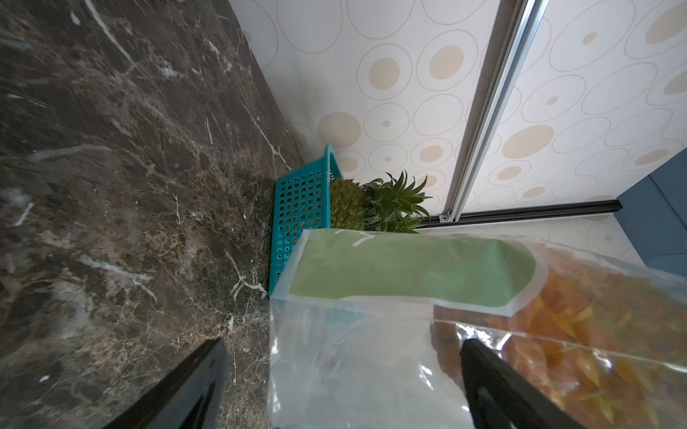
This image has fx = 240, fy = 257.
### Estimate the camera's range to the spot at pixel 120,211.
6.6 in

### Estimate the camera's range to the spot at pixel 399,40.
16.3 in

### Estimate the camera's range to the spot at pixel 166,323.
7.7 in

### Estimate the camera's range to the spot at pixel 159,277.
7.6 in

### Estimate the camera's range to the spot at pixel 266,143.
15.6 in

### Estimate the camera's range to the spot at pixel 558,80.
18.2 in

